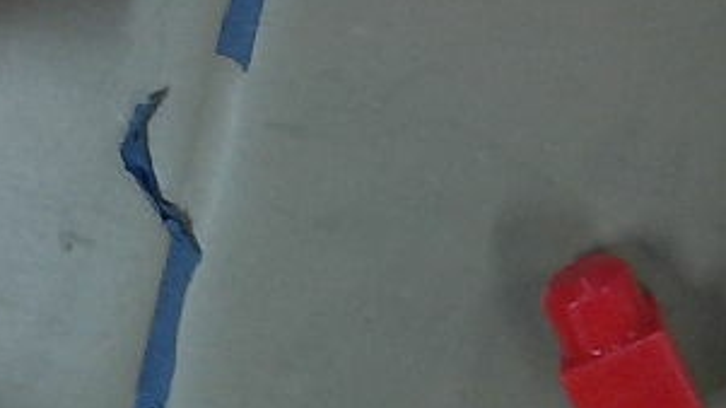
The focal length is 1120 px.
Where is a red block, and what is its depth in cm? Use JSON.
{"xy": [633, 389], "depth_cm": 30.0}
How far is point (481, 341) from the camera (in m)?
0.332
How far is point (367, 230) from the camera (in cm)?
32.7
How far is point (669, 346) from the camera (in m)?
0.298
